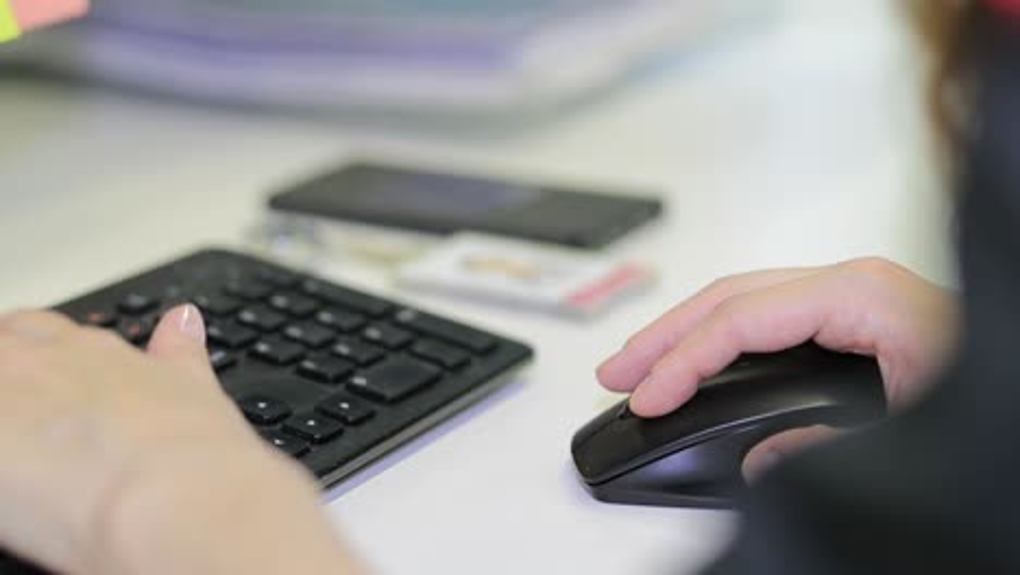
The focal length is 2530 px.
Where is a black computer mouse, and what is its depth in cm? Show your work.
Pixel: (724, 427)
Opposite edges: (583, 480), (877, 369)
Size in pixels = √((877 − 583)² + (480 − 369)²) = 314 px
Real size ≈ 9.0 cm
Depth = focal length × real size ÷ size in pixels = 2530 × 9.0 ÷ 314 = 72.5 cm
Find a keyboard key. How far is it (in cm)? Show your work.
Pixel: (445, 329)
Opposite edges: (397, 314), (493, 347)
Size in pixels = √((493 − 397)² + (347 − 314)²) = 102 px
Real size ≈ 3.2 cm
Depth = focal length × real size ÷ size in pixels = 2530 × 3.2 ÷ 102 = 79.4 cm
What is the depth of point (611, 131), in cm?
107.6
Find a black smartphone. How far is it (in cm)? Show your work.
Pixel: (467, 205)
Opposite edges: (271, 197), (650, 218)
Size in pixels = √((650 − 271)² + (218 − 197)²) = 380 px
Real size ≈ 14.2 cm
Depth = focal length × real size ÷ size in pixels = 2530 × 14.2 ÷ 380 = 94.5 cm
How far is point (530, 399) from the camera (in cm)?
79.6
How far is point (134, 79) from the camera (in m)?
1.139
